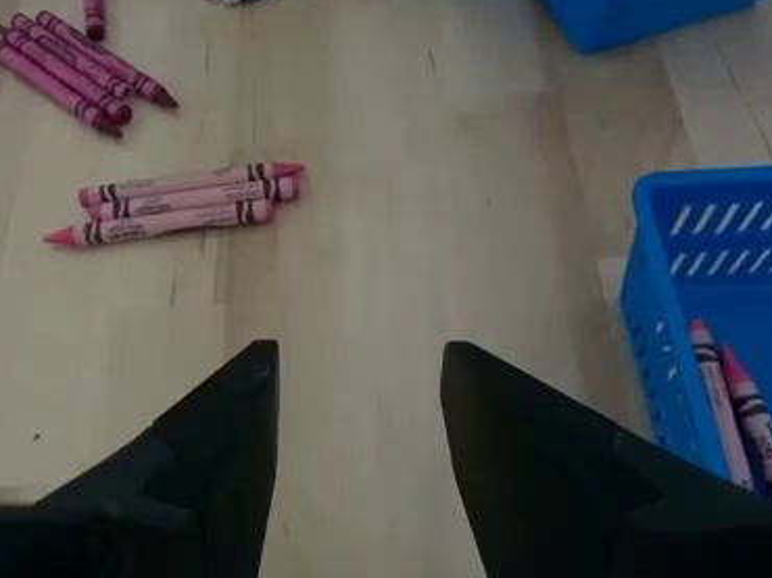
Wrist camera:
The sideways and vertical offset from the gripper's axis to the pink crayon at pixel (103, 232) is 0.090 m to the left and 0.026 m down.
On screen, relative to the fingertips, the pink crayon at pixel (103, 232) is higher.
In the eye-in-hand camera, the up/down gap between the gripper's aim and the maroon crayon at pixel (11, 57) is 0.037 m up.
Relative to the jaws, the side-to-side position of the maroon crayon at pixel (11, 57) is 0.147 m to the left.
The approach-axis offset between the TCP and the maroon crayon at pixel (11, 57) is 0.229 m.
